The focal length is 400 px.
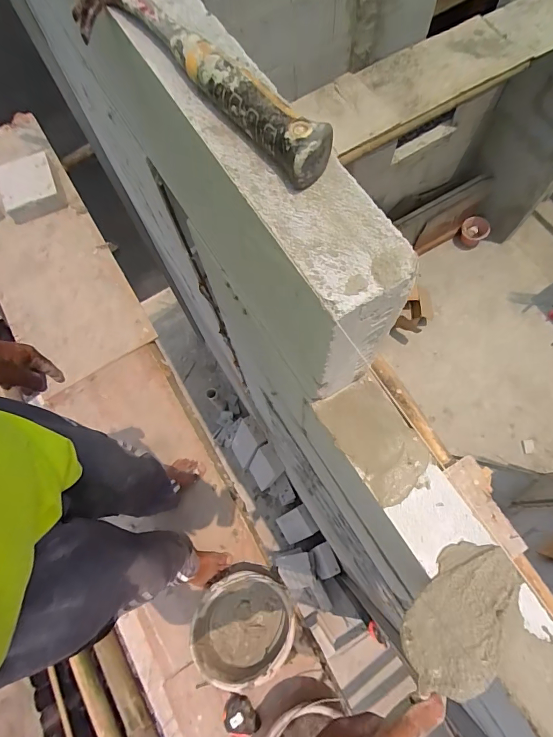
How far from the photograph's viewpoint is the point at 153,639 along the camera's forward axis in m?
1.071

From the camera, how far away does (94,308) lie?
1.529 m

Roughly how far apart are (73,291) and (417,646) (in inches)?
63.63

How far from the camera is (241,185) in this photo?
0.288 m

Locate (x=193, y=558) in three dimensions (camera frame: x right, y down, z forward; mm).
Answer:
(-227, 530, 1096)

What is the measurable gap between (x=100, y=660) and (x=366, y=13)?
2.858m

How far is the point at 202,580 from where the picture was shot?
3.658 feet

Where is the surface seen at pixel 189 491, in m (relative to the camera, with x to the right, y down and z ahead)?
(-0.266, 0.386, 1.241)

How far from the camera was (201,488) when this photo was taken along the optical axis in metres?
1.237

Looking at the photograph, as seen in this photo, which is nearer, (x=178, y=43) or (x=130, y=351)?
(x=178, y=43)

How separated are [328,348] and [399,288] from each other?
0.066 metres

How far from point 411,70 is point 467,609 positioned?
2.411m

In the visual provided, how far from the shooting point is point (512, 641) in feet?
1.138

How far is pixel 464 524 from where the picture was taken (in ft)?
1.264

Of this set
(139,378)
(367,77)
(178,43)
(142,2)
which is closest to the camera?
(178,43)

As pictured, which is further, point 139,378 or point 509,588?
point 139,378

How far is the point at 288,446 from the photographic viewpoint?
8.345ft

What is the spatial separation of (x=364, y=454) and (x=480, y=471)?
3.755ft

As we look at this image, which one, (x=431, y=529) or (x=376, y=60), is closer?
(x=431, y=529)

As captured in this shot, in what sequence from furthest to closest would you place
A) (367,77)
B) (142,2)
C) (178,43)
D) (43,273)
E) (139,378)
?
(367,77) > (43,273) > (139,378) > (142,2) > (178,43)

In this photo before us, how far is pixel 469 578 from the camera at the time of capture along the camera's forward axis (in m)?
0.353

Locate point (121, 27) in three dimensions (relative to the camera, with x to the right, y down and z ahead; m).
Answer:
(-0.133, -0.294, 0.368)

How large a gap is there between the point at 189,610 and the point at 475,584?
993mm
